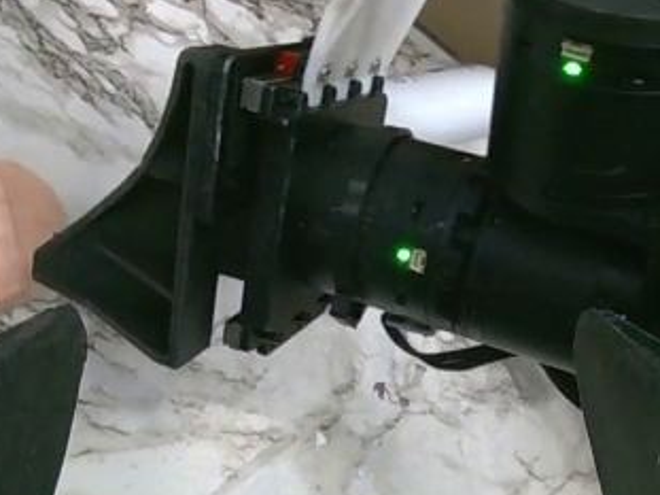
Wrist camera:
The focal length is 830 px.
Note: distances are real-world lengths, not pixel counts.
d(the point at (211, 234), the point at (635, 476)) - 16.0 cm.
d(the point at (96, 400), the point at (232, 364)) - 6.6 cm.
d(the point at (574, 449), the point at (493, 62)) - 24.8 cm.
nearer the camera, the point at (211, 234) or the point at (232, 364) - The point at (211, 234).
the point at (493, 62) camera range - 50.9 cm.
the point at (574, 449) vs the point at (213, 268) farther - The point at (574, 449).
